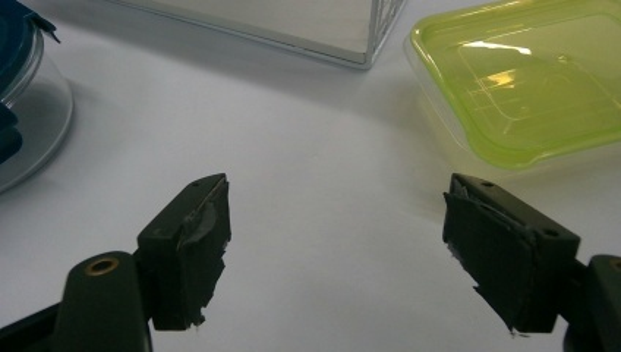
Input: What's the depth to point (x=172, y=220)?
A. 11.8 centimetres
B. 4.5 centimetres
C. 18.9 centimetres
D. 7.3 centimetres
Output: D. 7.3 centimetres
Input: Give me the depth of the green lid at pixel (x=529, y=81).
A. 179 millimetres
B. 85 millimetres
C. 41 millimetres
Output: A. 179 millimetres
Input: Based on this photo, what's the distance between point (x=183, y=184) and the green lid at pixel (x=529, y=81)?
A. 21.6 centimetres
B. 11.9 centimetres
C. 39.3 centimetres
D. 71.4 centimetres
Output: A. 21.6 centimetres
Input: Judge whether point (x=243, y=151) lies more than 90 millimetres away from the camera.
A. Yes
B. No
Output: A. Yes
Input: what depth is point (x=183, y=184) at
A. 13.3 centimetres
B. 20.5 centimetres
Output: B. 20.5 centimetres
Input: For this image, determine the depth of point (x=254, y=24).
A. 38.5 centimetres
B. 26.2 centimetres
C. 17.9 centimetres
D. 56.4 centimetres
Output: B. 26.2 centimetres
